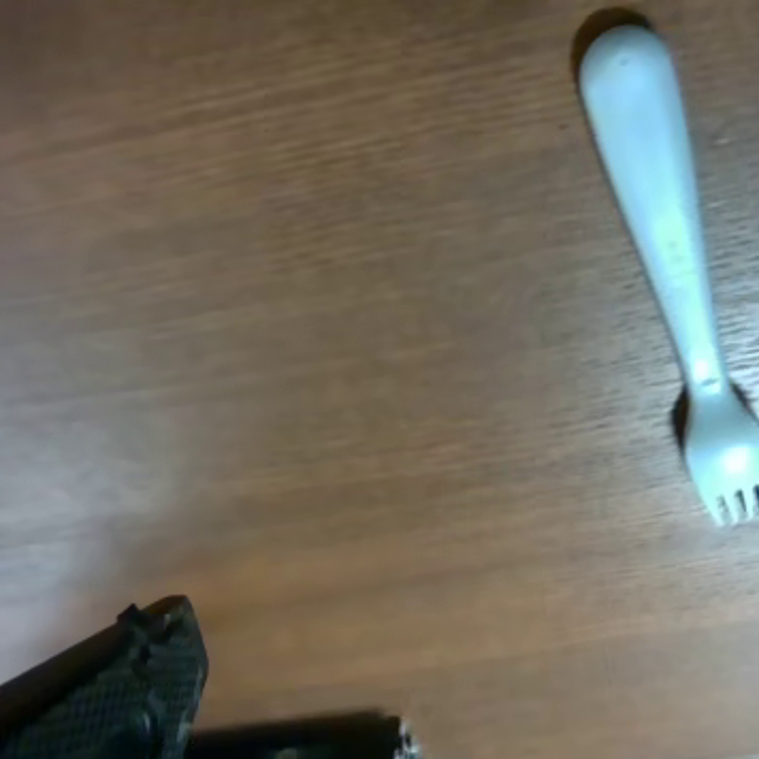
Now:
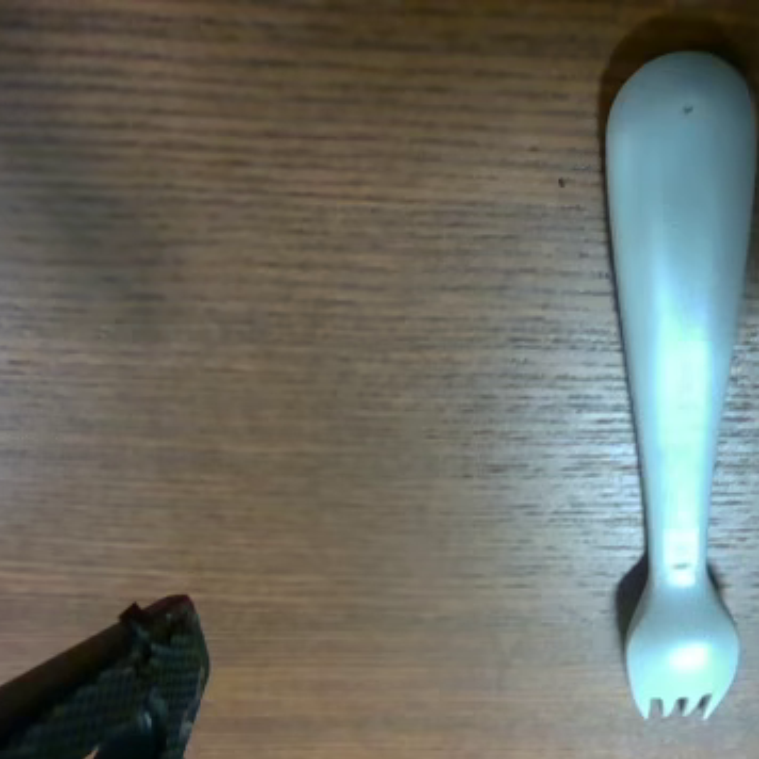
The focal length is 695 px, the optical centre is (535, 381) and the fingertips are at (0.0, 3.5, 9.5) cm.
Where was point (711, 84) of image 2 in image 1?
[635, 44]
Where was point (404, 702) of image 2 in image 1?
[538, 540]
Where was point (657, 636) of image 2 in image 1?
[705, 442]
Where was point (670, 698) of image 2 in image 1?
[728, 493]
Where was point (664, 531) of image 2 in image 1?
[688, 359]
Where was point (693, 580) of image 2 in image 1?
[720, 394]
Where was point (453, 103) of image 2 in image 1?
[486, 94]
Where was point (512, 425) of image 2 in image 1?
[569, 301]
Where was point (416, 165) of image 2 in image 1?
[475, 137]
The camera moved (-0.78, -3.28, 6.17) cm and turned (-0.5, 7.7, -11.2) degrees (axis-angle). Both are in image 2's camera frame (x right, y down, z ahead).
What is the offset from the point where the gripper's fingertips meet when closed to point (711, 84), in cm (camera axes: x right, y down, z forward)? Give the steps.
In image 1: (635, 44)
Lens distortion: small
Without the rotation = (635, 44) rotated by (0.5, -7.7, 11.2) degrees = (605, 59)
Shift in x = 605 - 711 = -106 px
Pixels from centre = 605 - 535 = 70 px
Depth = (focal length · move right - pixels from centre · move ahead) / shift = (695 · (-0.78) - 70 · 6.17) / (-106) = (-542.1 - 431.9) / (-106) = -974 / (-106) = 9.2 cm
Right of the camera = (x - centre x) · depth / focal length = (711 - 535) · 9.2 / 695 = 2.3 cm
Down from the camera = (y - centre y) · depth / focal length = (84 - 381) · 9.2 / 695 = -3.9 cm
Offset = (right, down, depth) - fingertips = (2.3, -3.9, 9.2) - (0.0, 3.5, 9.5) = (2.3, -7.4, -0.3) cm
Would the fingertips close on that exact spot? no
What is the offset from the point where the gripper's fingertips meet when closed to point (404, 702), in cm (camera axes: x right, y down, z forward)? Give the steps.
In image 1: (538, 540)
Lens distortion: small
Without the rotation = (538, 540) rotated by (0.5, -7.7, 11.2) degrees = (414, 524)
Shift in y = 524 - 702 = -178 px
Pixels from centre = 524 - 381 = 143 px
Depth = (focal length · move down - pixels from centre · move ahead) / shift = (695 · (-3.28) - 143 · 6.17) / (-178) = (-2279.6 - 882.31) / (-178) = -3161.91 / (-178) = 17.8 cm
Right of the camera = (x - centre x) · depth / focal length = (404 - 535) · 17.8 / 695 = -3.4 cm
Down from the camera = (y - centre y) · depth / focal length = (702 - 381) · 17.8 / 695 = 8.2 cm
Offset = (right, down, depth) - fingertips = (-3.4, 8.2, 17.8) - (0.0, 3.5, 9.5) = (-3.4, 4.7, 8.3) cm
Would the fingertips close on that exact spot? no
